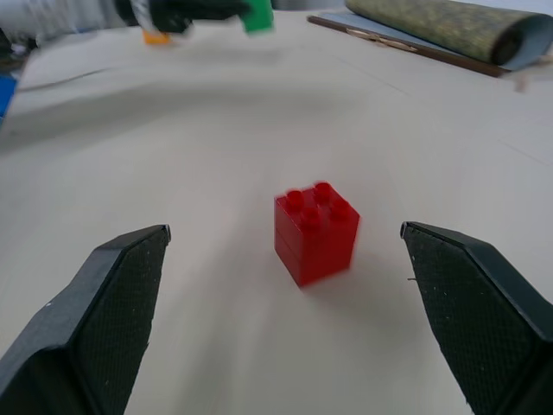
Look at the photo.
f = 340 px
Is point <440, 47> set back farther from the camera than point <251, 323>? Reply YES or NO. -> YES
Let me know the depth of point <241, 323>. Round it. -> The range from the camera to point <241, 323> is 16 cm.
Which of point <316, 233> and point <487, 45> is the camera farther from? -> Comparing point <487, 45> and point <316, 233>, the more distant object is point <487, 45>.
Camera distance of point <110, 375>? Round it. -> Looking through the camera, point <110, 375> is about 6 cm away.
Depth to point <289, 243>, please. Round it. -> The depth of point <289, 243> is 17 cm.
Using depth, how far is point <251, 323> from point <289, 243>? Round it. -> Taking depth into account, point <251, 323> and point <289, 243> are 4 cm apart.
Any idea how far point <110, 375> is from point <316, 233>? Round it. -> A string stretched from point <110, 375> to point <316, 233> would measure 11 cm.
